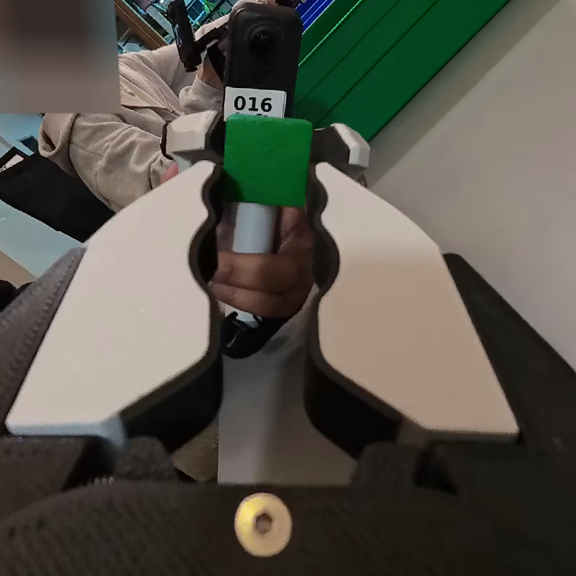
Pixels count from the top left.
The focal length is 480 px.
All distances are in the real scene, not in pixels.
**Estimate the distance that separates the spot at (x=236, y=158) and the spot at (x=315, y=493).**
98 millimeters

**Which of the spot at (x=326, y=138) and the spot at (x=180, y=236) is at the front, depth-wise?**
the spot at (x=180, y=236)

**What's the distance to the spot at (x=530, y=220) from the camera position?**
229 millimeters

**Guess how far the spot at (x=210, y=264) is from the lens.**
107 millimeters

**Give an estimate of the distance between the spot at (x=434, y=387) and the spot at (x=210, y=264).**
54 millimeters

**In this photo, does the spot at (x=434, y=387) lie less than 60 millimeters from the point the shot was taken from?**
no

